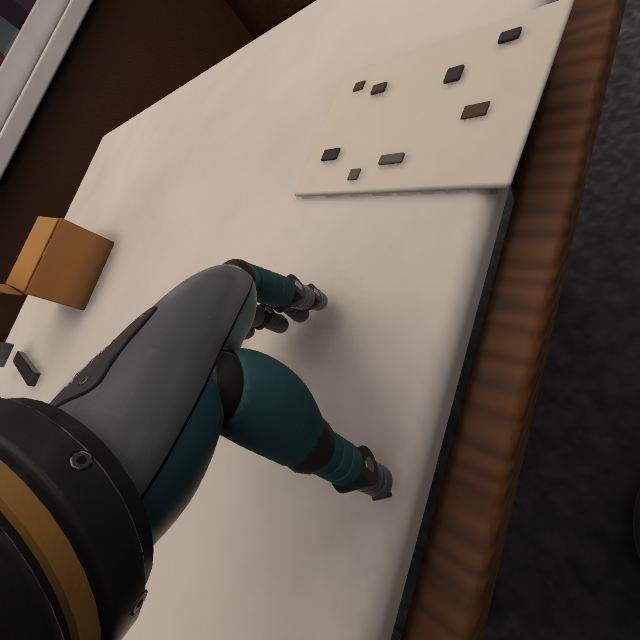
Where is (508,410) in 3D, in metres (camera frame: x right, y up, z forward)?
(0.109, -0.052, 0.186)

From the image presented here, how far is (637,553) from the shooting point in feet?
2.183

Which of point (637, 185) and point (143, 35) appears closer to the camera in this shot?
point (637, 185)

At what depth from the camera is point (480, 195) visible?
196 mm

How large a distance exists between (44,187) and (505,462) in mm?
2378

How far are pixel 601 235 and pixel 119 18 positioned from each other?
2661 millimetres

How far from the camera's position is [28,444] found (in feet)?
0.176

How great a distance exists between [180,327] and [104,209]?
75.2cm

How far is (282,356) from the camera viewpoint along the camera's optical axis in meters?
0.248

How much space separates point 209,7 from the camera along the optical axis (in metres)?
2.247

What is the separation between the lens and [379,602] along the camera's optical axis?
16.3 centimetres

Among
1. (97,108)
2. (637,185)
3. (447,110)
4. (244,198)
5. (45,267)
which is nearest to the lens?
(447,110)

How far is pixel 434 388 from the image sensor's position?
0.178 m

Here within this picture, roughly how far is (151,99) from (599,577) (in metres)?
2.927

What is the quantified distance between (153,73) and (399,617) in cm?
294.3

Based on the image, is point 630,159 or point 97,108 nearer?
point 630,159

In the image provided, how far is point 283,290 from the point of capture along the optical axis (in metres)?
0.166

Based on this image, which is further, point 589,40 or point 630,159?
point 630,159

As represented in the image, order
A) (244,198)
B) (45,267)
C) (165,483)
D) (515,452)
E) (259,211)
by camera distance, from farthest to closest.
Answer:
1. (45,267)
2. (244,198)
3. (259,211)
4. (515,452)
5. (165,483)

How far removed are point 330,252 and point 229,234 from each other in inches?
5.90

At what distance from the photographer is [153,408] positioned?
0.242 ft

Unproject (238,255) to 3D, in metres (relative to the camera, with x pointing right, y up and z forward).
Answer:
(-0.083, 0.065, 0.327)

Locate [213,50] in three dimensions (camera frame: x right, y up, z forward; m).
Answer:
(-0.764, 1.934, 2.314)
